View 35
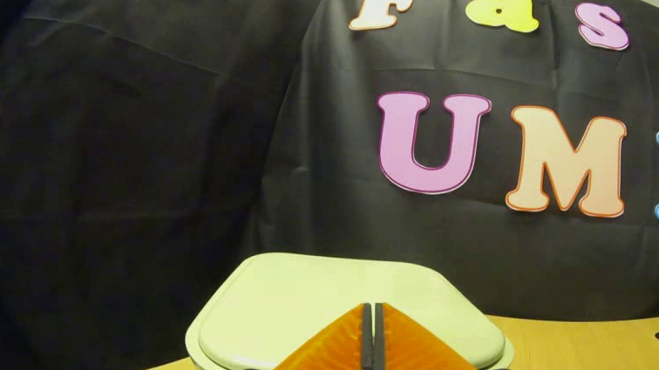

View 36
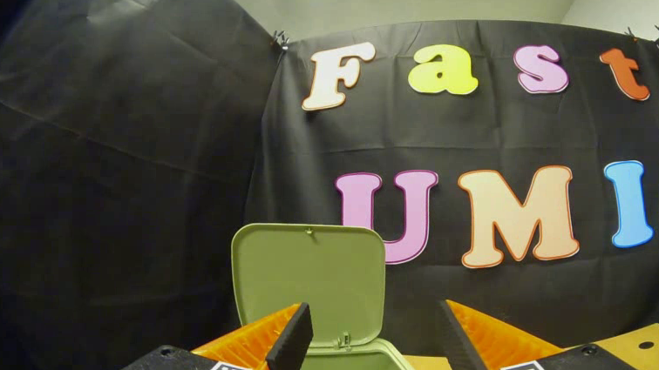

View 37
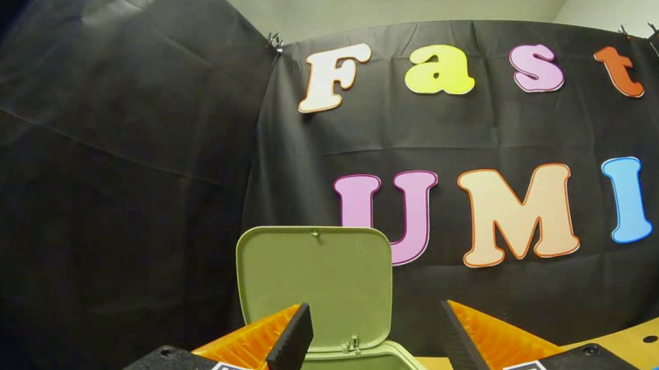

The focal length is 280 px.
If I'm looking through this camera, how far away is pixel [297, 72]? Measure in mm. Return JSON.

{"result_mm": 997}

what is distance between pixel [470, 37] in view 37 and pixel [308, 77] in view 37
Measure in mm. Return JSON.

{"result_mm": 631}

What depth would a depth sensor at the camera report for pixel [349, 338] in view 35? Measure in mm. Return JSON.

{"result_mm": 108}

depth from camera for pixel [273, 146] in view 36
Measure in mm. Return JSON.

{"result_mm": 964}

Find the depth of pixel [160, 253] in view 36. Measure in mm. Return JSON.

{"result_mm": 574}

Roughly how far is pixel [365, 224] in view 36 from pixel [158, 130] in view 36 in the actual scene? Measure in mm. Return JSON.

{"result_mm": 633}

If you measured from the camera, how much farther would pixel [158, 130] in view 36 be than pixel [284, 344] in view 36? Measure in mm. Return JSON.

{"result_mm": 474}

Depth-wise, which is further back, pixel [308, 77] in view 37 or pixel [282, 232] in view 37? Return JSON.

{"result": "pixel [308, 77] in view 37"}

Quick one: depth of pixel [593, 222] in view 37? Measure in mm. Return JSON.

{"result_mm": 491}

